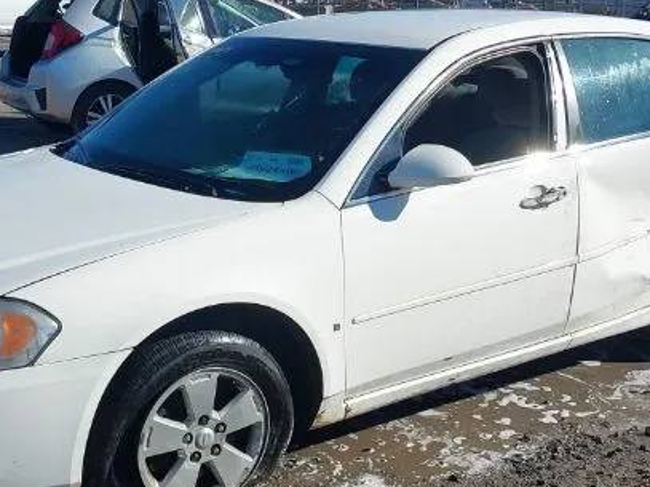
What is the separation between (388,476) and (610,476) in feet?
2.62

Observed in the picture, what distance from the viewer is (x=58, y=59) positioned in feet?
34.2

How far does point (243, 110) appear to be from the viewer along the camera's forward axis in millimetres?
4542

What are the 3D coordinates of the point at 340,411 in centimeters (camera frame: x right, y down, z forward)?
(5, 57, 403)

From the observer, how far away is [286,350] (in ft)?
12.7

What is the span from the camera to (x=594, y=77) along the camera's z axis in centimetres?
486

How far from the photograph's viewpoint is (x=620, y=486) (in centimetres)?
419

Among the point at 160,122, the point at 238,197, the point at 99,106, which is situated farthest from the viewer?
the point at 99,106

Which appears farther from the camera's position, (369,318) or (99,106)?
(99,106)

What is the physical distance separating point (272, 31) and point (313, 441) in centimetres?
175

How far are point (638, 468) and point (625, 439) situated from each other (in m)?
0.27

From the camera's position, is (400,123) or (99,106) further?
(99,106)

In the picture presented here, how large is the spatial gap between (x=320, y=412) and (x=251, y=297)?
56cm

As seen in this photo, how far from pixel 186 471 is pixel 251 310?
54 cm

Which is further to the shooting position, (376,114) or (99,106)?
(99,106)

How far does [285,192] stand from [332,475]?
40.1 inches

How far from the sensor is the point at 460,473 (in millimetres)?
4218

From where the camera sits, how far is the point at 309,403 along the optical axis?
397 centimetres

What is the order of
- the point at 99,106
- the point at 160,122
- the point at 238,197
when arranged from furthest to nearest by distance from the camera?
the point at 99,106, the point at 160,122, the point at 238,197

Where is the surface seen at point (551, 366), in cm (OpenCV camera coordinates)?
(101, 55, 536)

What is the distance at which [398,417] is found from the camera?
4683mm

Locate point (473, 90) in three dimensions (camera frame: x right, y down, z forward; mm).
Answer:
(563, -583, 4574)

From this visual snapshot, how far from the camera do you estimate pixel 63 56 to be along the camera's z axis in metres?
10.4
